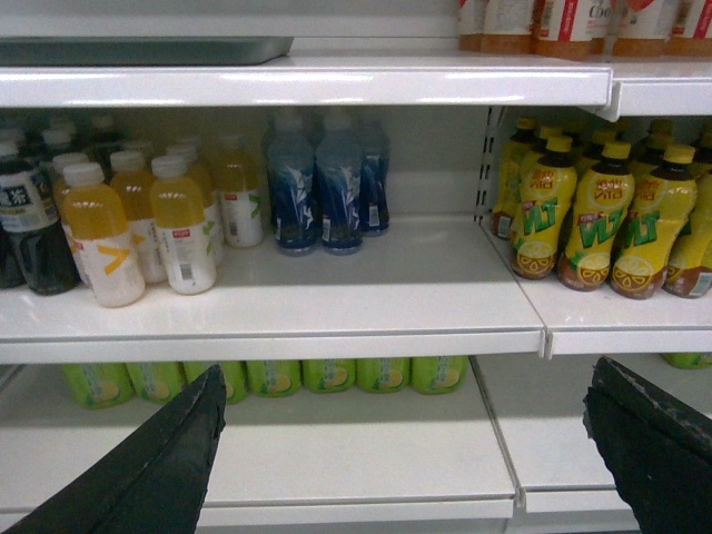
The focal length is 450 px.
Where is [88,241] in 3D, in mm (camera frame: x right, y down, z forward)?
(-340, -41, 543)

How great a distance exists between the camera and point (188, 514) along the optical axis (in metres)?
0.083

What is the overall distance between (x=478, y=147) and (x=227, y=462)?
679mm

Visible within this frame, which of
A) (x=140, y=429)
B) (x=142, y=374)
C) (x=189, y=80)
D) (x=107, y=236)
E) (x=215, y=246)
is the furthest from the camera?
(x=142, y=374)

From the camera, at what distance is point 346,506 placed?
2.108 feet

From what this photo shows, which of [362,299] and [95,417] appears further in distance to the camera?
[95,417]

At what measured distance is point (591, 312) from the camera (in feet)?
1.957

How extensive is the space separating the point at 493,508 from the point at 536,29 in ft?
2.197

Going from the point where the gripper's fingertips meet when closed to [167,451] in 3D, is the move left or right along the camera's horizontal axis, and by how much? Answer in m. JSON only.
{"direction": "left", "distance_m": 0.042}

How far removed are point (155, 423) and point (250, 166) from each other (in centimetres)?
67.6

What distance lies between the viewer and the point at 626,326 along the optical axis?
57.0cm

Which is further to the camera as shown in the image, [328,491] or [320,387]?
[320,387]

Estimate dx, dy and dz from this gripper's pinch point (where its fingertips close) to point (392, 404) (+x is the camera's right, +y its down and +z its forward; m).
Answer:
(0.040, 0.210, 0.697)

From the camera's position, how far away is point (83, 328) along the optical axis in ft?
1.831

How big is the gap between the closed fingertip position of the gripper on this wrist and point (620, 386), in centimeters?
4.4

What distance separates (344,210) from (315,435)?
37.5 cm

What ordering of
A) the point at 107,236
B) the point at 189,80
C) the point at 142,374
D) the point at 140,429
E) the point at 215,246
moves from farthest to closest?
the point at 142,374 > the point at 215,246 > the point at 107,236 > the point at 189,80 > the point at 140,429

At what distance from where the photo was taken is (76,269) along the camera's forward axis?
0.636m

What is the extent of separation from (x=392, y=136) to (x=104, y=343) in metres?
0.541

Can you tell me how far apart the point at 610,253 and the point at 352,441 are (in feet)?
1.596

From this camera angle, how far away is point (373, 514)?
2.124ft

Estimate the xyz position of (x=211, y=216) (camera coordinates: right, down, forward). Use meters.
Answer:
(-0.214, -0.082, 0.622)

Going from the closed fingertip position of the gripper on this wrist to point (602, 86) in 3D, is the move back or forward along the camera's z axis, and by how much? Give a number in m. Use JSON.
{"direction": "forward", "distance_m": 0.303}

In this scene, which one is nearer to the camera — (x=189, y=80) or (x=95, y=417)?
(x=189, y=80)

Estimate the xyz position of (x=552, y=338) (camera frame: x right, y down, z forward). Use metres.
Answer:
(0.237, 0.081, 0.560)

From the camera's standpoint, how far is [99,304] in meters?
0.604

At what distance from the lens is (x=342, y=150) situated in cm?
67.2
